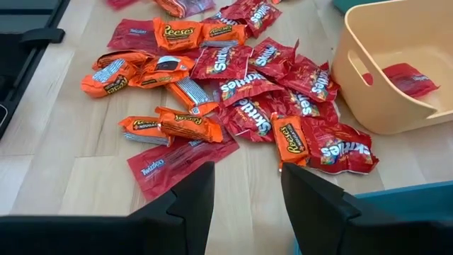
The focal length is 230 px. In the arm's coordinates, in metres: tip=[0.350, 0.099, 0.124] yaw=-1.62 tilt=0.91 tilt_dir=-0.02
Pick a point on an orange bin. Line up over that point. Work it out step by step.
Orange bin: at (364, 101)
Spot straight below the gripper: (244, 218)
Gap right in the image ≈ 0.133 m
Gap up in the image ≈ 0.113 m
Image right, in the arm's axes = (cos(yaw), sin(yaw)) = (cos(-1.62), sin(-1.62)) = (-0.049, -0.999)
Image up, in the arm's axes = (-sin(yaw), cos(yaw)) = (0.999, -0.049)
Move = gap right × image right + gap up × image up = 0.133 × (-0.049, -0.999) + 0.113 × (0.999, -0.049) = (0.106, -0.138) m
Goal = tip + move = (0.350, 0.099) + (0.106, -0.138) = (0.456, -0.039) m
Length of the move = √(0.106² + (-0.138)²) = 0.174 m
Already lined up (within 0.02 m)? 0.174 ≥ 0.02, so no
